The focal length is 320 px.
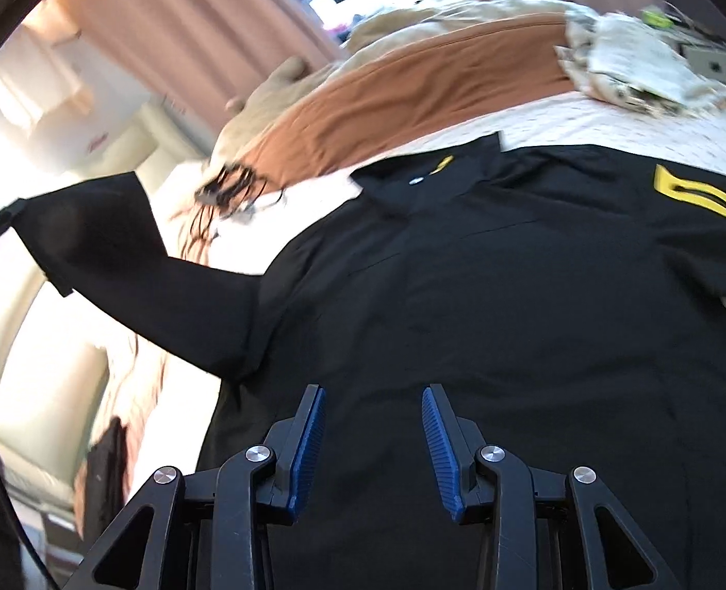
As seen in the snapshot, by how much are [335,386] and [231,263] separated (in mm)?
474

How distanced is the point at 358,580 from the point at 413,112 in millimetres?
709

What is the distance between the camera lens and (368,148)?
0.605 m

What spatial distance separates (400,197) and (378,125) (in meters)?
0.285

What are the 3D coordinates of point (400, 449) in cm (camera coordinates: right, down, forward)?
(2.7, 11.4, 21.4)

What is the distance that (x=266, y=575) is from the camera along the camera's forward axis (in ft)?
0.135

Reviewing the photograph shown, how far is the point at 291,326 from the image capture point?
0.383m

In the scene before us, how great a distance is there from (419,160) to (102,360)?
1.132 metres

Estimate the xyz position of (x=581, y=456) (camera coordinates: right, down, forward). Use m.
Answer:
(0.134, 0.097, 0.142)

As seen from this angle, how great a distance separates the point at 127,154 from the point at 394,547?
1723 mm

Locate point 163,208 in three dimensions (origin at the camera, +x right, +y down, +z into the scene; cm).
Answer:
(-81.7, -36.7, 108.8)

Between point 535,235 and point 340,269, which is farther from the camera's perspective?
point 340,269

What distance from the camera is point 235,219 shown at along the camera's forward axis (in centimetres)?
69.1

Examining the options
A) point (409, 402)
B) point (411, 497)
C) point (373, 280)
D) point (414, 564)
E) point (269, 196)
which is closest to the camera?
point (414, 564)

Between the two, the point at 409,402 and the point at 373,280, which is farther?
the point at 373,280

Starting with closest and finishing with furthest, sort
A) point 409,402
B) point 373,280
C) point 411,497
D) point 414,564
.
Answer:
1. point 414,564
2. point 411,497
3. point 409,402
4. point 373,280

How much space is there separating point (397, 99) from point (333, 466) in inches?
25.21

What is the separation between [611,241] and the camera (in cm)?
21.4

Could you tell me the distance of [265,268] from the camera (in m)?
0.552

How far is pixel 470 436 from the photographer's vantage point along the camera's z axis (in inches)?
3.28

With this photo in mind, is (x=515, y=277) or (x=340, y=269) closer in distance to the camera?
(x=515, y=277)

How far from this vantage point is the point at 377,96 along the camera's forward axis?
0.569 m

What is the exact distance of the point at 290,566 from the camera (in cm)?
18.3
